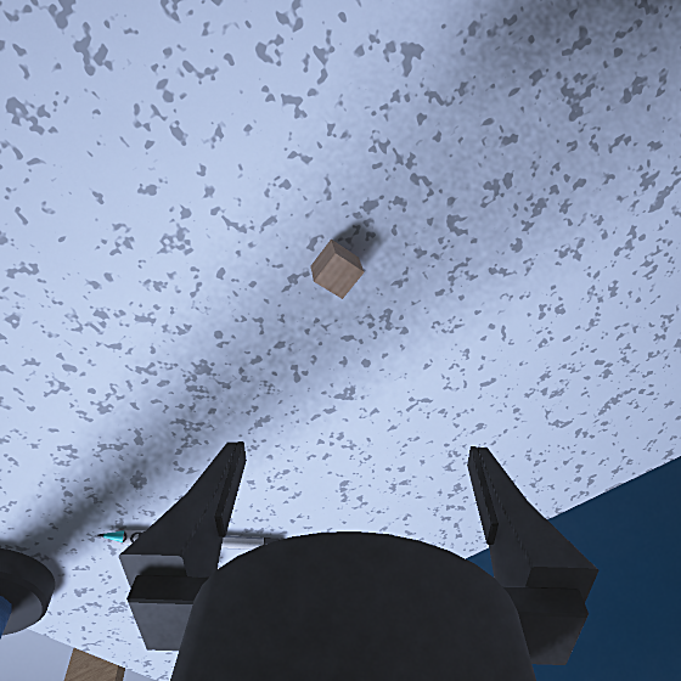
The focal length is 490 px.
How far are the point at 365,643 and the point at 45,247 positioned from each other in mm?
251

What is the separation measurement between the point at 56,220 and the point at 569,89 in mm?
258

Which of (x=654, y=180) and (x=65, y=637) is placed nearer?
(x=654, y=180)

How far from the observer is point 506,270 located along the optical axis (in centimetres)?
29.2

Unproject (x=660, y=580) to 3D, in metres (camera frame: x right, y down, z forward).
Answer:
(0.423, 0.317, 0.652)

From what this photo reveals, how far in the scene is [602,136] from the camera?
10.05 inches

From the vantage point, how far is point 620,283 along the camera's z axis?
0.31 metres

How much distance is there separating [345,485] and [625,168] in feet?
0.91

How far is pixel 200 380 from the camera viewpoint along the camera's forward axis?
30.5 cm

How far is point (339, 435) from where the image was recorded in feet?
1.14

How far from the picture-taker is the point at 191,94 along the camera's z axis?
0.720 feet

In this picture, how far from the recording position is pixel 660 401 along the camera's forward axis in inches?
14.73

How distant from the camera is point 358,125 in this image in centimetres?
23.6

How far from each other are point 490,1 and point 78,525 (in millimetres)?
411

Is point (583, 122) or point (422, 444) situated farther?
point (422, 444)

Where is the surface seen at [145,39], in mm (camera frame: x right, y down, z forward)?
(-81, -126, 206)

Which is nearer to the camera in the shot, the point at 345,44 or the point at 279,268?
the point at 345,44
